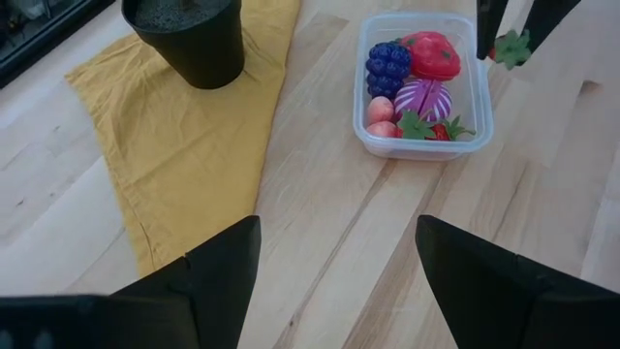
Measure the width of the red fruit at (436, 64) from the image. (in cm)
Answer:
roughly 4.8 cm
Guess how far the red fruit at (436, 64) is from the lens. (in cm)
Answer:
roughly 32.2 cm
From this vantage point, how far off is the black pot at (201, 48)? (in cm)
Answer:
roughly 31.7 cm
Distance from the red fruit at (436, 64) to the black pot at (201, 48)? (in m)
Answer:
roughly 0.242 m
